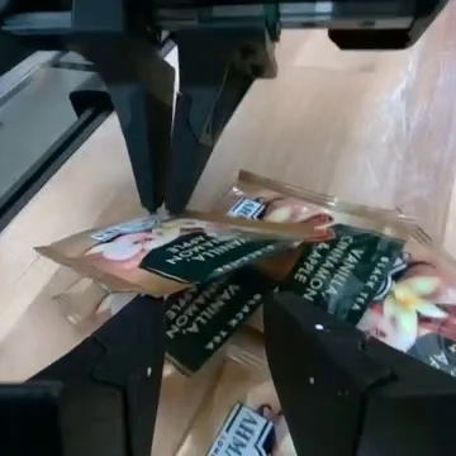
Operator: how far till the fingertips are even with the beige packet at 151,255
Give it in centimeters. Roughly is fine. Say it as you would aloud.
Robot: Three centimetres.
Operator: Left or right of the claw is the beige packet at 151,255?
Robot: Left.
